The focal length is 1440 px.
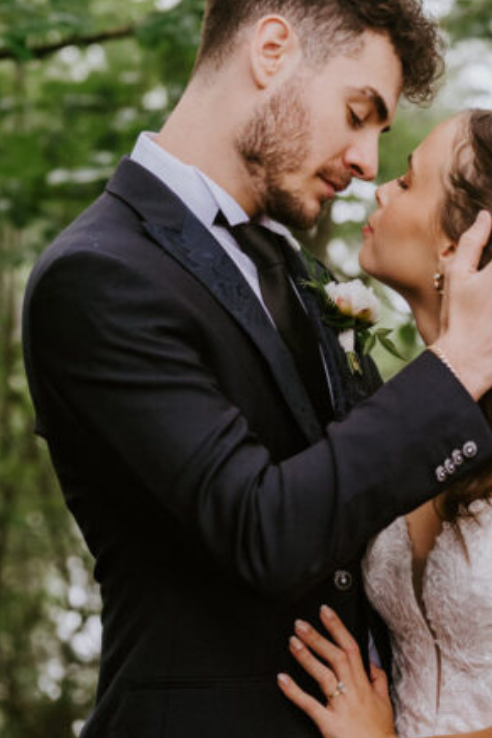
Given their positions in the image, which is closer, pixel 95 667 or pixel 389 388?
pixel 389 388

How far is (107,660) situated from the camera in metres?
2.43

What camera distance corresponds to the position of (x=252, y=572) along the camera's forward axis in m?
2.05

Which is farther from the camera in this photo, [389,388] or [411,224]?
[411,224]

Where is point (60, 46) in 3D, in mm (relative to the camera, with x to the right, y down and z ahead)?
(-603, -1050, 4766)

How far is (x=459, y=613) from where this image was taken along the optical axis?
8.05 feet

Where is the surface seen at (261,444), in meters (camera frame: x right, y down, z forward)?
(0.02, 0.12, 2.27)

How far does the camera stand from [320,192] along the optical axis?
8.58 feet

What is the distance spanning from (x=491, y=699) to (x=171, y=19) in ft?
9.09

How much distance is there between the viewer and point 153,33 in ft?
14.9

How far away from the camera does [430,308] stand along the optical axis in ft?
8.92

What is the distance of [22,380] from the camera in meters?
7.76

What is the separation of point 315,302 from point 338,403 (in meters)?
0.24

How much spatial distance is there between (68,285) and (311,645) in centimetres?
72

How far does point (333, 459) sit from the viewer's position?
207 centimetres

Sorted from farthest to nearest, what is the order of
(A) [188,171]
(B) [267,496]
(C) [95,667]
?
(C) [95,667] → (A) [188,171] → (B) [267,496]

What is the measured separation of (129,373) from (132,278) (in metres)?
0.16

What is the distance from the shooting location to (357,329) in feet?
8.47

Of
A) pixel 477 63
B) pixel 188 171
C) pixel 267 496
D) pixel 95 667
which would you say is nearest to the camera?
pixel 267 496

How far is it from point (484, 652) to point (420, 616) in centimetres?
16

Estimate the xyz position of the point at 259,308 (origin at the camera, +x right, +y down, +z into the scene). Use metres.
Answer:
(0.02, -0.10, 2.41)

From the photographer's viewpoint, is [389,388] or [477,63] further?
[477,63]

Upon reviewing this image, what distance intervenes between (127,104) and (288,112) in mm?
3205
